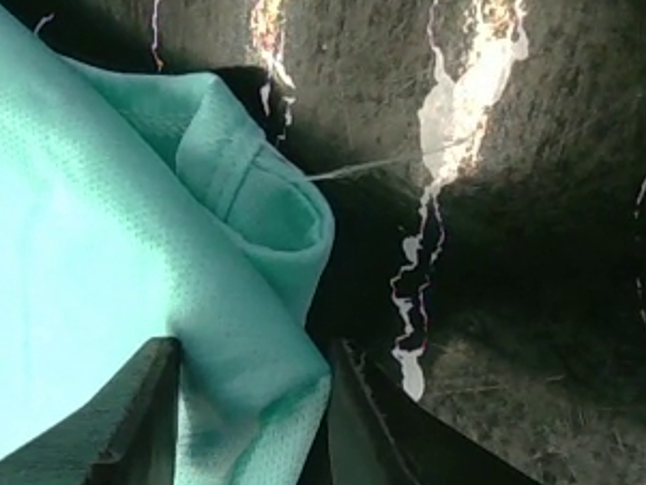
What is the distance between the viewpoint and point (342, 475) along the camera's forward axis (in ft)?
0.406

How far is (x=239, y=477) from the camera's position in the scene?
159 mm

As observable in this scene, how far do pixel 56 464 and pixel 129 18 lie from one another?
115mm

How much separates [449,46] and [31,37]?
0.313 ft

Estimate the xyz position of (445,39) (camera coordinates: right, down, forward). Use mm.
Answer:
(19, -33, 137)

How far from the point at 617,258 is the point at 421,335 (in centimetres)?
4.1

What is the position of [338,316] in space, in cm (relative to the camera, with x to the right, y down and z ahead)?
(0.3, 1.5, 17.0)

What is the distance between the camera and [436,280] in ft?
0.501

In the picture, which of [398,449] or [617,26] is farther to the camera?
[617,26]

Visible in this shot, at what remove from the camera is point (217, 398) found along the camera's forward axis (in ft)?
0.487

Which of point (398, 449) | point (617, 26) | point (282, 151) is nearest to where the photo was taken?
point (398, 449)

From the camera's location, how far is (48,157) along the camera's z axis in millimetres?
162

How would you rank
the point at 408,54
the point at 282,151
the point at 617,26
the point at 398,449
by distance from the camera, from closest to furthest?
the point at 398,449 → the point at 617,26 → the point at 408,54 → the point at 282,151

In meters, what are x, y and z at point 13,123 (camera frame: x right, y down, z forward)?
(-0.063, -0.024, 0.167)

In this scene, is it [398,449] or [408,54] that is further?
[408,54]

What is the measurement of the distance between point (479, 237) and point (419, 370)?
0.032m

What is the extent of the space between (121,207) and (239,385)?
0.039 meters

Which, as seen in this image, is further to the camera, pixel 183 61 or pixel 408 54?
pixel 183 61

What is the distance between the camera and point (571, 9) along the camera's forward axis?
0.124m

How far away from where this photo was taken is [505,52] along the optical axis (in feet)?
0.432

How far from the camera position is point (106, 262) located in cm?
15.9

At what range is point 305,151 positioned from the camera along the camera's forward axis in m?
0.161

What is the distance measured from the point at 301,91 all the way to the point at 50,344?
3.16 inches
